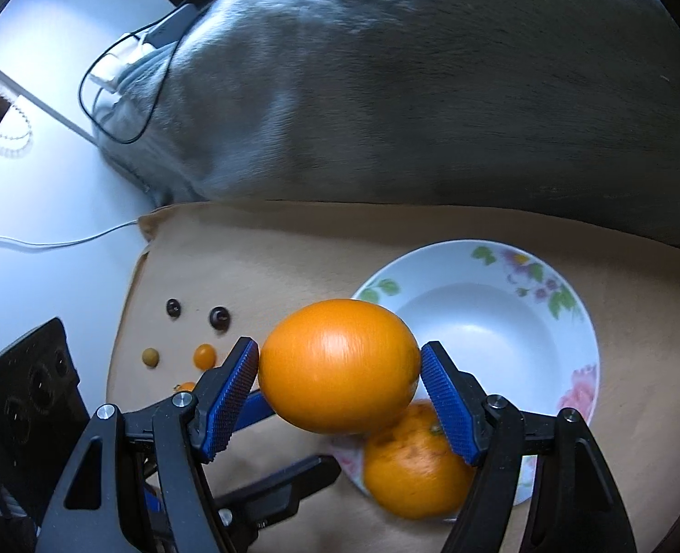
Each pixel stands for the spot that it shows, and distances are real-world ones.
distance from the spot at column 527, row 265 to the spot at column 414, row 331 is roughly nine centimetres
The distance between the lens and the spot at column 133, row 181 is thirty-six centimetres.
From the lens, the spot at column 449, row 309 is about eighteen centimetres away.
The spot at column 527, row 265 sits fourteen centimetres from the camera.
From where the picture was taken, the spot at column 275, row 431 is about twenty-two centimetres away.
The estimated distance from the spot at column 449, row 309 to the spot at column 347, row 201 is eleven centimetres.
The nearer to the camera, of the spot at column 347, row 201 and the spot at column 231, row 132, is the spot at column 231, row 132.
